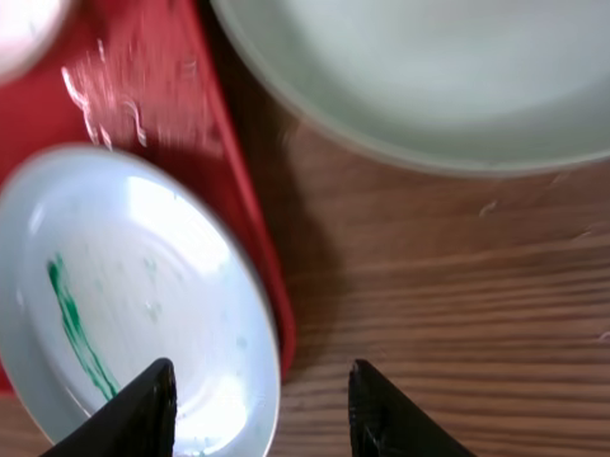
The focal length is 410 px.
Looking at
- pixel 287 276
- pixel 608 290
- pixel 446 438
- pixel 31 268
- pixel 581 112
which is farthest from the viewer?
pixel 31 268

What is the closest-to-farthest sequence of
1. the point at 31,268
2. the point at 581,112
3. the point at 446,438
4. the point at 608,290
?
the point at 446,438, the point at 581,112, the point at 608,290, the point at 31,268

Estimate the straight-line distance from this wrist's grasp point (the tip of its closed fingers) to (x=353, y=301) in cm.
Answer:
8.9

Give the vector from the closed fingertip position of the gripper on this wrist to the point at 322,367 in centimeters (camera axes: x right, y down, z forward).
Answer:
(1.8, 3.0, 10.0)

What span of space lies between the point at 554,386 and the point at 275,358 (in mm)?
107

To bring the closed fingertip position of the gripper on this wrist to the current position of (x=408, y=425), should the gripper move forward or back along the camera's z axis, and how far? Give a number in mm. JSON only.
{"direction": "back", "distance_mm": 29}

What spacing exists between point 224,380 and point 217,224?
0.260 feet

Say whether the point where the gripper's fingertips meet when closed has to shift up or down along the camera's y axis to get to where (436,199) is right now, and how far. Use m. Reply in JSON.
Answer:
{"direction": "up", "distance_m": 0.045}

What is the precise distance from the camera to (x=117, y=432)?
0.058 meters

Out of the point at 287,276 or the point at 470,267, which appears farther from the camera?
the point at 287,276

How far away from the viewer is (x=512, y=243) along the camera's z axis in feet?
0.500

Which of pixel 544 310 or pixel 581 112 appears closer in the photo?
pixel 581 112

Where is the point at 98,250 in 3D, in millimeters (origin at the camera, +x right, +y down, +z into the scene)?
(-107, 12, 203)

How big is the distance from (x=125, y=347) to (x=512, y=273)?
189 mm

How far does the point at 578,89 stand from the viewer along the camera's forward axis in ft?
0.417

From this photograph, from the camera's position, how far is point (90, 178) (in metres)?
0.185

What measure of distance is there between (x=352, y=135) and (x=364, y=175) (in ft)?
0.082

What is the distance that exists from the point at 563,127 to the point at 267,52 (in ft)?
0.305

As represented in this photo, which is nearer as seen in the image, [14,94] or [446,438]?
[446,438]

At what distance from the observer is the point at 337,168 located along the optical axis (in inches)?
6.37

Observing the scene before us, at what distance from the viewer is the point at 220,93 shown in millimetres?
152

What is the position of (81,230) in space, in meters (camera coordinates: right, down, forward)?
(-0.116, 0.001, 0.202)

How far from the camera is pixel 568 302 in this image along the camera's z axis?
0.154 meters

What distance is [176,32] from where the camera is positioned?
0.160 m

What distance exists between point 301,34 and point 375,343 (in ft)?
0.416

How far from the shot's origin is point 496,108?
134 mm

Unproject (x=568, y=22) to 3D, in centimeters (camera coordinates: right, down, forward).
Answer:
(7.4, -5.8, 12.3)
